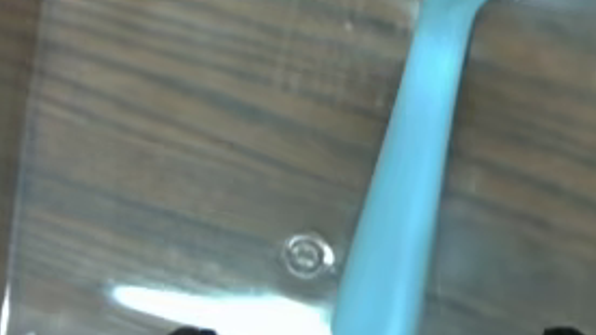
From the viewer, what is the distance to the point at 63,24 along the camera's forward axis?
0.593 feet

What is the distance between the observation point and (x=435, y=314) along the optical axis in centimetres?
18.3

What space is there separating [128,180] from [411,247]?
0.076m

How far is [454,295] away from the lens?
0.180 m

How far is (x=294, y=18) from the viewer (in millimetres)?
167

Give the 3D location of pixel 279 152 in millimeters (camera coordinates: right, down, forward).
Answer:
(-4, -4, 178)

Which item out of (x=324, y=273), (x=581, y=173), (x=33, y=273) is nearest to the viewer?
(x=581, y=173)

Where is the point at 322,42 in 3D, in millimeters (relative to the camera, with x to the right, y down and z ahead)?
(6, -30, 167)

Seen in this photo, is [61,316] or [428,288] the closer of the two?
[428,288]

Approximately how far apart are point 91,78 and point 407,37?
81mm

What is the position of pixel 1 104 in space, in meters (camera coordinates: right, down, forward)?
(-0.078, -0.017, 0.191)

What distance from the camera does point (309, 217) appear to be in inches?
7.11

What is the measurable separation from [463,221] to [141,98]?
3.43 inches

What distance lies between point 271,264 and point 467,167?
58mm

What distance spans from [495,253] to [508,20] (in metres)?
0.058

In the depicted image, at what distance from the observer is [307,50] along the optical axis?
168mm

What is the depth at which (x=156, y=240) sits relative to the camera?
0.635 ft

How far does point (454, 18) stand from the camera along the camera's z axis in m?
0.155

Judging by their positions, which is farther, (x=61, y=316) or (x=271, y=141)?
(x=61, y=316)

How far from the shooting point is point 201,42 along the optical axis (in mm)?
174

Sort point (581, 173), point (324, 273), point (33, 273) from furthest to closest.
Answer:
point (33, 273)
point (324, 273)
point (581, 173)

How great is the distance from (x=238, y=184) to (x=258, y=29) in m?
0.041
